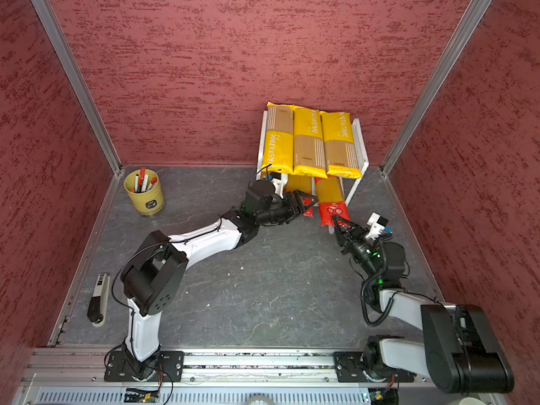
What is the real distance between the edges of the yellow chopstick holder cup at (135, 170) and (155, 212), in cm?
16.7
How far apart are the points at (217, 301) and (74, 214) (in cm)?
56.3
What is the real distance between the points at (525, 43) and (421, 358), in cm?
75.9
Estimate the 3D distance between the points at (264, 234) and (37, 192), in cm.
71.0
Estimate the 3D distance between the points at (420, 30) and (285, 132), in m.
0.50
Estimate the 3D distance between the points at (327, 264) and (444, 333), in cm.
50.4
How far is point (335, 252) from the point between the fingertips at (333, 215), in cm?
20.3
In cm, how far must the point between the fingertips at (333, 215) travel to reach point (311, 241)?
20.5
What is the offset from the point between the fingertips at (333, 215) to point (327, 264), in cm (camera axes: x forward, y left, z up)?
11.4, -1.6, -17.3
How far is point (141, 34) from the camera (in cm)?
84.0
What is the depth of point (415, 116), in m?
1.05
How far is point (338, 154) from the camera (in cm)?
77.6
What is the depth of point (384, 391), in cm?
72.6
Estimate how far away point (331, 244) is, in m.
0.99
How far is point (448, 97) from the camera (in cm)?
91.7
